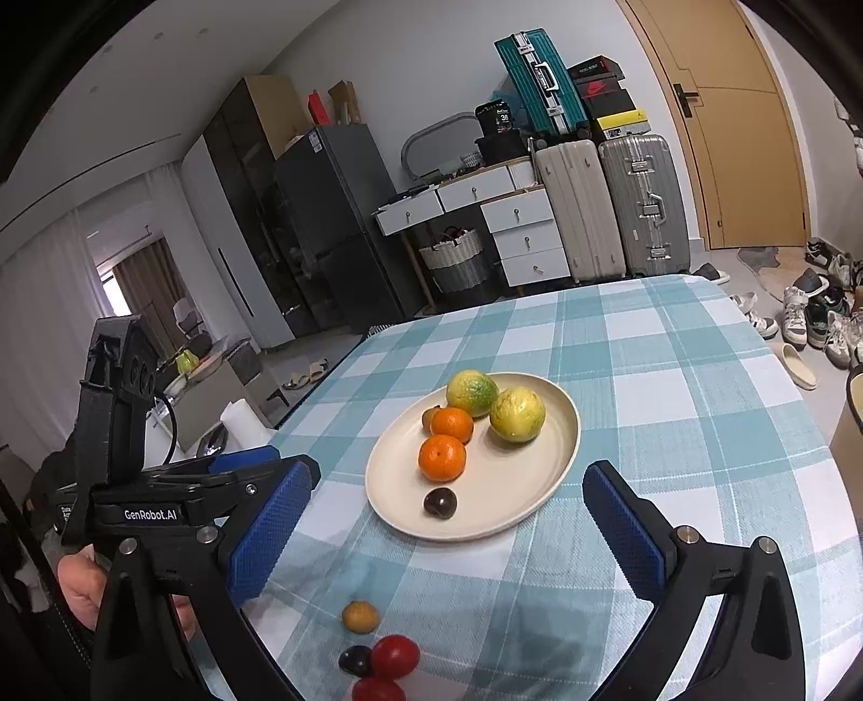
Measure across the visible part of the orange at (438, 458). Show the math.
Physical size ≈ 4.1 cm
Opposite edges: (418, 458), (465, 458)
Size in the image = 465 − 418 = 47 px
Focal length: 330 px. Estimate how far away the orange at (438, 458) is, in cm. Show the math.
Depth = focal length × physical size / size in the image = 330 × 4.1 / 47 = 28.8 cm
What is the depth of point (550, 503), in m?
0.229
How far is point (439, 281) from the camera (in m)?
1.904
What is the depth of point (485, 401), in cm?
32.3
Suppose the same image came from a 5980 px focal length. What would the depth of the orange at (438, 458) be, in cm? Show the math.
Depth = focal length × physical size / size in the image = 5980 × 4.1 / 47 = 521.7 cm
